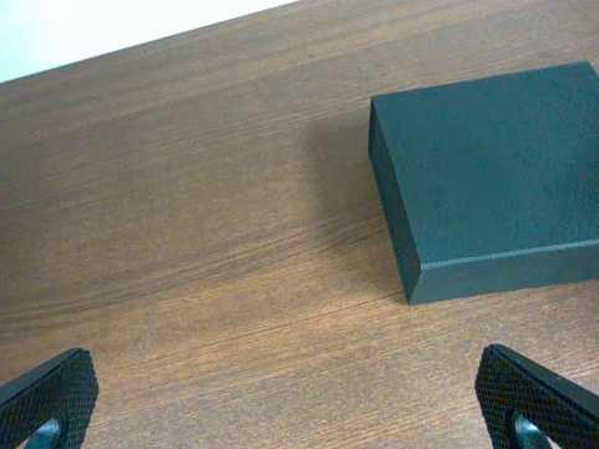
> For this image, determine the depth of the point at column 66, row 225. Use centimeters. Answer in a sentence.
The range from the camera to the point at column 66, row 225 is 45.2 cm.
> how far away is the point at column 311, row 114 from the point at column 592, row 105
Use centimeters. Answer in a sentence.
The distance from the point at column 592, row 105 to the point at column 311, row 114 is 28.1 cm.
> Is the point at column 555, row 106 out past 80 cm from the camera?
no
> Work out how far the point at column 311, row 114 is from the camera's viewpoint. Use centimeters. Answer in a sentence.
The point at column 311, row 114 sits 49.8 cm from the camera.
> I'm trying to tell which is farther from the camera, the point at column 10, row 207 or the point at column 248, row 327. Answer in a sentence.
Given the point at column 10, row 207 and the point at column 248, row 327, the farther one from the lens is the point at column 10, row 207.
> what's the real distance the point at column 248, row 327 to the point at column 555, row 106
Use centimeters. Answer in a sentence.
A straight line from the point at column 248, row 327 to the point at column 555, row 106 would be 33.8 cm long.
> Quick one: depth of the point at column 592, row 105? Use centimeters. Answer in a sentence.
The camera sees the point at column 592, row 105 at a depth of 35.7 cm.
